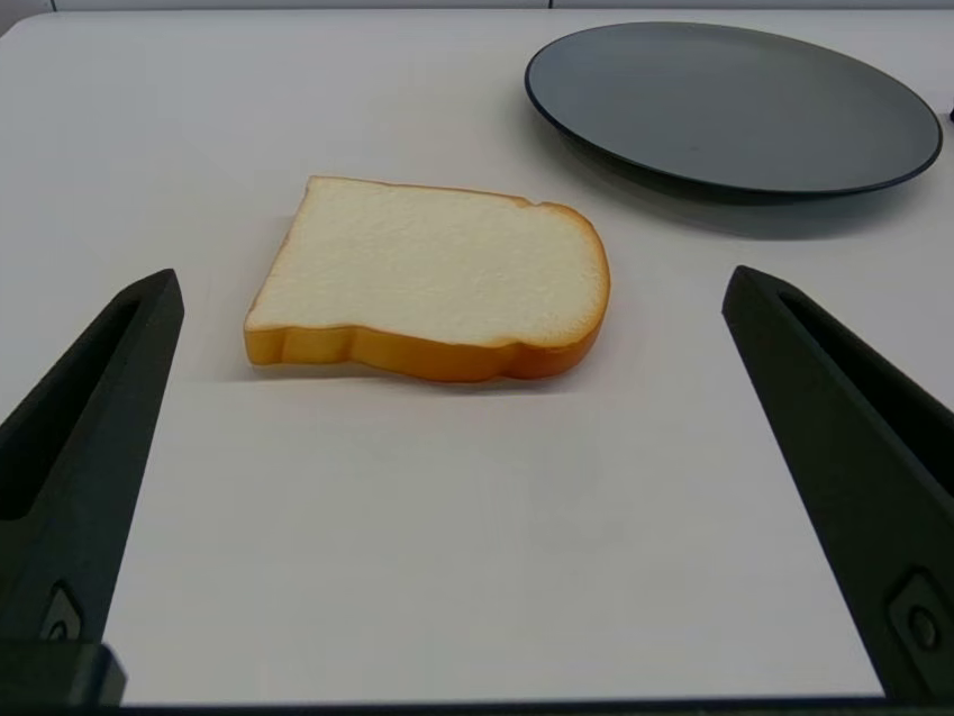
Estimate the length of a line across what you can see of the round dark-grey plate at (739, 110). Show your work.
Physical size ≈ 22.3 cm
Edge pixels: (527, 70), (939, 147)
Size in pixels = √((939 − 527)² + (147 − 70)²) = 419 px
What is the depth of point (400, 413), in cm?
26.3
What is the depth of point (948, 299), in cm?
31.3
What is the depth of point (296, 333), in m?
0.27
